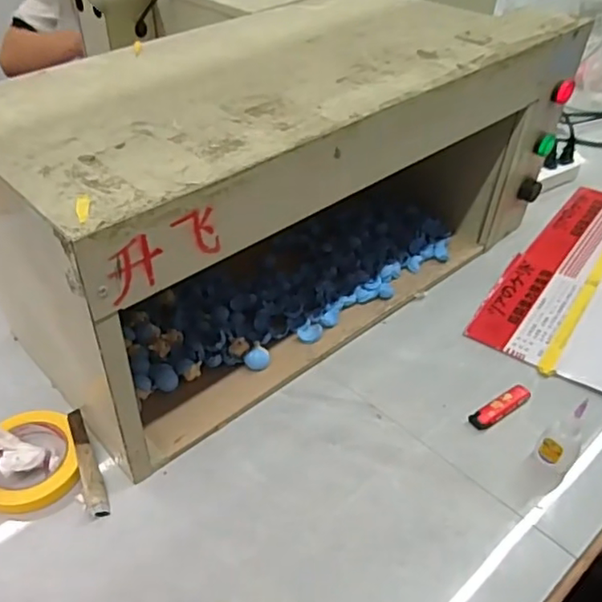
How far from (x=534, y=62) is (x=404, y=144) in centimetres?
21.1

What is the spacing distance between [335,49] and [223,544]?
1.649 ft

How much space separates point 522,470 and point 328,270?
334 millimetres

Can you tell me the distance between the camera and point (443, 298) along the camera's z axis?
75.9cm

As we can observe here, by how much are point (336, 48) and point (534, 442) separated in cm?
44.9

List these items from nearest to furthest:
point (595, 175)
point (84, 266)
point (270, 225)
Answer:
point (84, 266) → point (270, 225) → point (595, 175)

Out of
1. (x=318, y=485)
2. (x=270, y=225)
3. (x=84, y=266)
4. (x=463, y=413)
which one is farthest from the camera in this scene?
(x=463, y=413)

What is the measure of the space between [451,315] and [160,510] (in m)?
0.417

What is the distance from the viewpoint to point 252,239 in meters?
0.488

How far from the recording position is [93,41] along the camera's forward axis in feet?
2.772

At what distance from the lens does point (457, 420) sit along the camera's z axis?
62.0 centimetres

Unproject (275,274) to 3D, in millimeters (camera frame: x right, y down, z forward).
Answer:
(-33, -32, 752)

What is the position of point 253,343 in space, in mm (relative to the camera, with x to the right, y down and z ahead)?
(-54, 49, 650)

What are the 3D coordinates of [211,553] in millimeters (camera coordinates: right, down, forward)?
(-78, 221, 492)

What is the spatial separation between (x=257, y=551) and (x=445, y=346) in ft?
1.093

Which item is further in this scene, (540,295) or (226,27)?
(540,295)

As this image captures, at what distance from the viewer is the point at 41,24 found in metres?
1.181

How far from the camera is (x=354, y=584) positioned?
480 millimetres

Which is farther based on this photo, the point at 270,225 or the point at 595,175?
the point at 595,175

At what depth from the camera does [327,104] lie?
1.727 ft

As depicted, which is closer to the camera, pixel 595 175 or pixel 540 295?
pixel 540 295

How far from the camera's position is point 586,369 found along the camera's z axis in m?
0.676

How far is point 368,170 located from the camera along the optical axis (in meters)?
0.549
